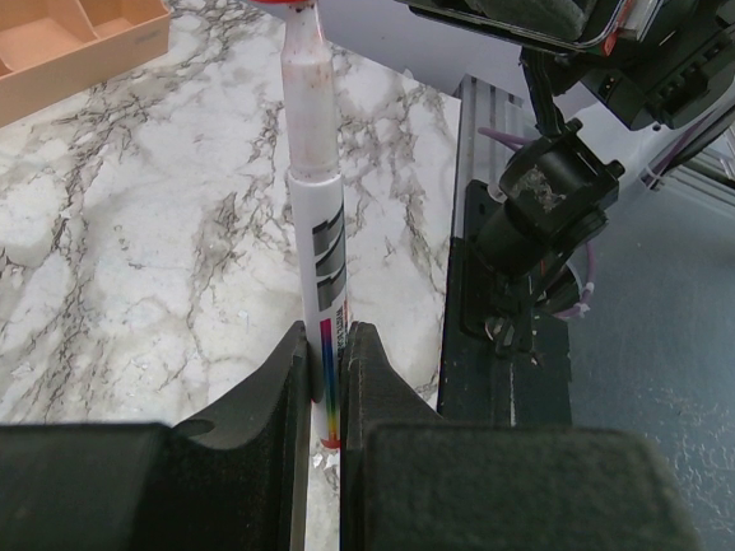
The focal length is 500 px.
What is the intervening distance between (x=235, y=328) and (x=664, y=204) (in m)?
0.625

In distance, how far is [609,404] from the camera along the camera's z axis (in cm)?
45.3

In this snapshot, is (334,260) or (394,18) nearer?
(334,260)

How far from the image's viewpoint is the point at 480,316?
0.447 m

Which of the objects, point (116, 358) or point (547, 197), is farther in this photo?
point (547, 197)

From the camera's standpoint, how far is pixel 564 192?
1.254ft

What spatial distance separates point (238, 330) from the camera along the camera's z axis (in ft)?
1.186

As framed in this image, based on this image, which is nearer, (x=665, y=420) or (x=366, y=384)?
(x=366, y=384)

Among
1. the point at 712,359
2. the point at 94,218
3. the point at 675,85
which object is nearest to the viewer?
the point at 675,85

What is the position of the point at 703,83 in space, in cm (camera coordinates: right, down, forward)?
(14.8, -8.5, 22.0)

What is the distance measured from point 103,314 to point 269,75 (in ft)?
1.066

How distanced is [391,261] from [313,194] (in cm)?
36.4

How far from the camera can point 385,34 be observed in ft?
2.089

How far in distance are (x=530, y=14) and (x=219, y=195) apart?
36.1cm

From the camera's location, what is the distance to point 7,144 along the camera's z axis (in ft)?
1.219

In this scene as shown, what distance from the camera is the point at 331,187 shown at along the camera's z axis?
0.091 m

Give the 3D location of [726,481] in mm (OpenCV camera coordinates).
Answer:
(323, 186, 453)

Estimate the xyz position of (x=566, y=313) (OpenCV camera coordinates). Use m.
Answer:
(0.196, 0.038, 0.496)

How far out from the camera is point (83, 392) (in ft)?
0.984

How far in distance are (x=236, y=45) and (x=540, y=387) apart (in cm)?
47.0

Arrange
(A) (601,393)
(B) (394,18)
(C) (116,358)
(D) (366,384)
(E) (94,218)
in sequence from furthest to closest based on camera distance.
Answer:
(B) (394,18) > (A) (601,393) > (E) (94,218) > (C) (116,358) > (D) (366,384)

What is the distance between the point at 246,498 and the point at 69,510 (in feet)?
0.075

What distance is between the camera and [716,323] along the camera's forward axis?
58.5cm
